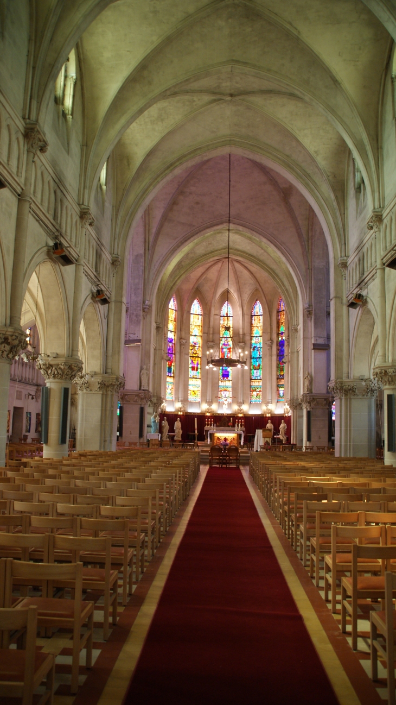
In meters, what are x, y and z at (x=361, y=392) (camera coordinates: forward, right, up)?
(24.05, 7.33, -1.79)

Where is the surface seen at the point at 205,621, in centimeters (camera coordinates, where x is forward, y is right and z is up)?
(490, 7, -245)

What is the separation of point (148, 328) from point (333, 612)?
31.7 m

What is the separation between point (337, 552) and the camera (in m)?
6.54

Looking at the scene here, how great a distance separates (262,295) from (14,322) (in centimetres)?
3777

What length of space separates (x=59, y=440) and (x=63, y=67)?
12.8 metres

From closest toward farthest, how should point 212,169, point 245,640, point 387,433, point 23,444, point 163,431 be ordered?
1. point 245,640
2. point 387,433
3. point 23,444
4. point 212,169
5. point 163,431

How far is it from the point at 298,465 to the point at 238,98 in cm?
1791

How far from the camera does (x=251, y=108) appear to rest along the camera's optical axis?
995 inches

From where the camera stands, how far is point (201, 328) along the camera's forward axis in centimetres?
5075

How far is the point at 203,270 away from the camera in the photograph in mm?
48938

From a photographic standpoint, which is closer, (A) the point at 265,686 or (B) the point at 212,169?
(A) the point at 265,686

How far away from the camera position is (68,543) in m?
4.09

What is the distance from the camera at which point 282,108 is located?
24.4m

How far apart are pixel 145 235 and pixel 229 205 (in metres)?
5.93

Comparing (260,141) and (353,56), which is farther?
(260,141)

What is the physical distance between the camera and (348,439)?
23969 mm

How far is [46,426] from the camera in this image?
1798cm

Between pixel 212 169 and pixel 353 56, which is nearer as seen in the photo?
pixel 353 56

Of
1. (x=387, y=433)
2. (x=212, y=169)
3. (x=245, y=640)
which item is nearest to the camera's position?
(x=245, y=640)

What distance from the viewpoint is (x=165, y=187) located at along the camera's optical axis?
110 feet

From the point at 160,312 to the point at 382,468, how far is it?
2998 cm

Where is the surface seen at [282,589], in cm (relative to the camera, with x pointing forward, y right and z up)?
(605, 95, -267)
